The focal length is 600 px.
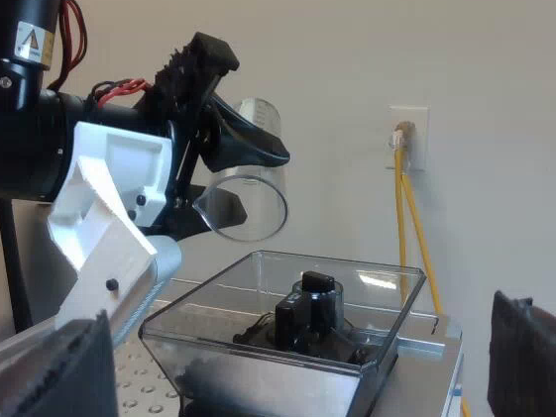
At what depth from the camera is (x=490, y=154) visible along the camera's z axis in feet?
3.540

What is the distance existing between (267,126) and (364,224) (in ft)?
2.632

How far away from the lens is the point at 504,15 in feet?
3.337

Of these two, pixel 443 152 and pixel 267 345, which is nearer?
pixel 267 345

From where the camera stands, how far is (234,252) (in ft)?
4.331

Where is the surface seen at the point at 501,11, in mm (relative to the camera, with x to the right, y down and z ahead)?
(375, -331, 1017)

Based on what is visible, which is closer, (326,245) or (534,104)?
(534,104)

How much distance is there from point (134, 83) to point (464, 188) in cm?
87.3

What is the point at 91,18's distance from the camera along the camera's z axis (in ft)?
4.336

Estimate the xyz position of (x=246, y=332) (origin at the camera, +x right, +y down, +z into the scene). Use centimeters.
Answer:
(-2.1, 8.2, 39.9)

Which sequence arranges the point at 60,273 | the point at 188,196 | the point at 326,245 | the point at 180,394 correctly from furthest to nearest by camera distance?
the point at 60,273 > the point at 326,245 > the point at 188,196 > the point at 180,394

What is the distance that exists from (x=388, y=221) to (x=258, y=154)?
840 mm

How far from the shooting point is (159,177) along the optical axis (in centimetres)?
33.4

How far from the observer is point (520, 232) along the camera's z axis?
108.7 centimetres

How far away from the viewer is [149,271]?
0.281 metres

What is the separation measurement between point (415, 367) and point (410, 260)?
78.8 cm

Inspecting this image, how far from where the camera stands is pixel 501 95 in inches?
41.34

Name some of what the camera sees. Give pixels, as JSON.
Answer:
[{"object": "clear bean hopper", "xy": [288, 351]}]
